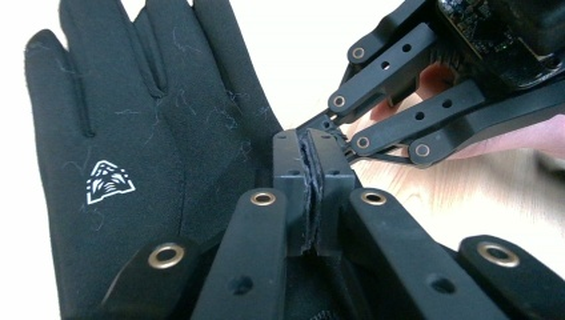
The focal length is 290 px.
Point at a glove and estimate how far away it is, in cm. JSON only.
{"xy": [156, 123], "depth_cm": 14.2}
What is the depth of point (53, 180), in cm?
10.4
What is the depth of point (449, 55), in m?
0.110
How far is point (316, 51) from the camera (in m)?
0.211
